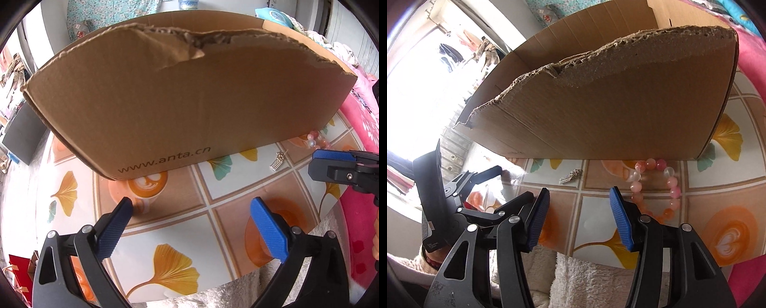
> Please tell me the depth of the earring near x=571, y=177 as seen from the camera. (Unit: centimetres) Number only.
16.5
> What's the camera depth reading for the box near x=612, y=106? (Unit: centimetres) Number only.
7.7
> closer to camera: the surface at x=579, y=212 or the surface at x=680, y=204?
surface at x=680, y=204
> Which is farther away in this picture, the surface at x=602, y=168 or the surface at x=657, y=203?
surface at x=602, y=168
